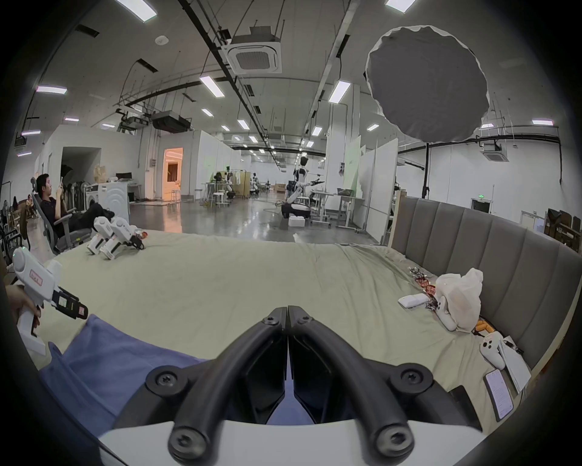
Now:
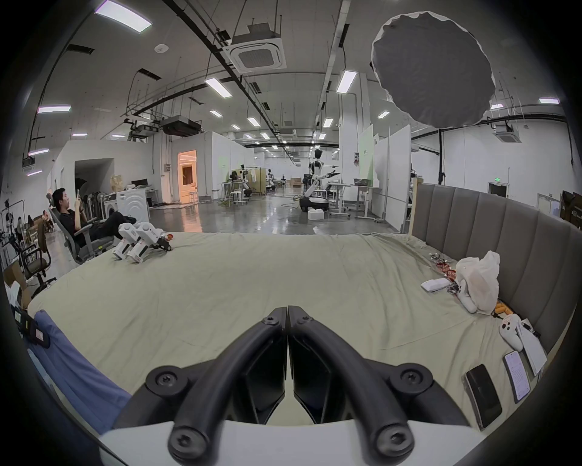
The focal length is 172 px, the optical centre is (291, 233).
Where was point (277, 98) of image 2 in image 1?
[269, 103]
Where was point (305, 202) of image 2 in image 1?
[287, 208]
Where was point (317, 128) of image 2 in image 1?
[306, 136]
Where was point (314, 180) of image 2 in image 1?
[298, 187]
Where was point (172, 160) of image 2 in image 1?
[158, 156]
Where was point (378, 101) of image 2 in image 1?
[369, 114]
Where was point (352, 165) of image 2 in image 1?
[337, 174]
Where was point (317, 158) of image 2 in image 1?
[303, 166]
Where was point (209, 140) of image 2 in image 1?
[197, 139]
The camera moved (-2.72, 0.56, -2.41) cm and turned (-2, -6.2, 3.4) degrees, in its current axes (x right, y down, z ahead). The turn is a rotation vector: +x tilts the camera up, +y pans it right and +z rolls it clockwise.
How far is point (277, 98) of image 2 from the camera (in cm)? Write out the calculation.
Same point in image 1: (269, 103)
Lens distortion: too large to triangulate
Depth ~ 574.6 cm
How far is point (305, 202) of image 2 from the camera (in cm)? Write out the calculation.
Same point in image 1: (287, 208)
Lens distortion: small
With the camera's turn undone = (287, 208) rotated by (2, 6.2, -3.4) degrees = (304, 201)
Disparity in x = 304 - 305 = -1 px, too small to triangulate
Depth ~ 398.4 cm
